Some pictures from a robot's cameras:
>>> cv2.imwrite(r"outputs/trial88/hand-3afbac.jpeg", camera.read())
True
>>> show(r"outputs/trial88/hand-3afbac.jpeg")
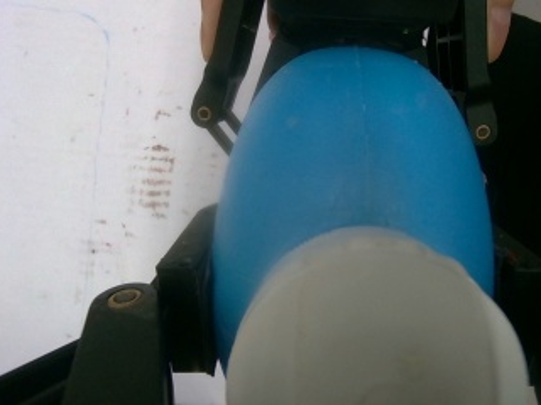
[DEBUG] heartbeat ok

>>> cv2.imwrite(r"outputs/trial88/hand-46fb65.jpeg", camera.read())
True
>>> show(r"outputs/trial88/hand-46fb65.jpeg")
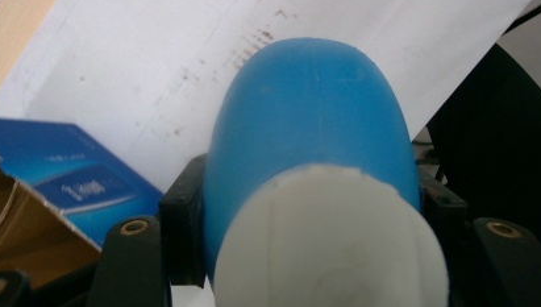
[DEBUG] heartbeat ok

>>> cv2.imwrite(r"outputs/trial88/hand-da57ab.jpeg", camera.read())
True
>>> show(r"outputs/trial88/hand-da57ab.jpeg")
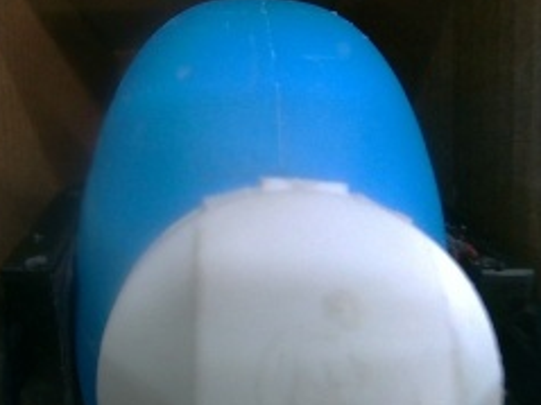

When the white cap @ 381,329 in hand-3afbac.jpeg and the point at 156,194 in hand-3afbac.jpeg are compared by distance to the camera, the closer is the white cap @ 381,329 in hand-3afbac.jpeg.
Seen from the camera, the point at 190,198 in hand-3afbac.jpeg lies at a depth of 37.1 cm.
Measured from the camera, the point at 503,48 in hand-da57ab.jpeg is 8.6 cm away.
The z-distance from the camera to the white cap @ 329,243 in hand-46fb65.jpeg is 5.1 cm.
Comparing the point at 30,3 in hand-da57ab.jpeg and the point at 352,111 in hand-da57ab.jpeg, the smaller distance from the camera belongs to the point at 352,111 in hand-da57ab.jpeg.
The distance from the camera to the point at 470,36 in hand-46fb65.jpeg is 36.7 cm.
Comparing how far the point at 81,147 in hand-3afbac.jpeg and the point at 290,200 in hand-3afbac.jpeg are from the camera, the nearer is the point at 290,200 in hand-3afbac.jpeg.
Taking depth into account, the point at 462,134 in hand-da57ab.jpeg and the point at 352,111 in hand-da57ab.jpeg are 2.8 cm apart.
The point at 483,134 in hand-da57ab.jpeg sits 9.0 cm from the camera.
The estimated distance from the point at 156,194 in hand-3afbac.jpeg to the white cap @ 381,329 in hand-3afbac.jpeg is 34.9 cm.
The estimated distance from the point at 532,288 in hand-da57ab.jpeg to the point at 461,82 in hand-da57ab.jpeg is 4.2 cm.
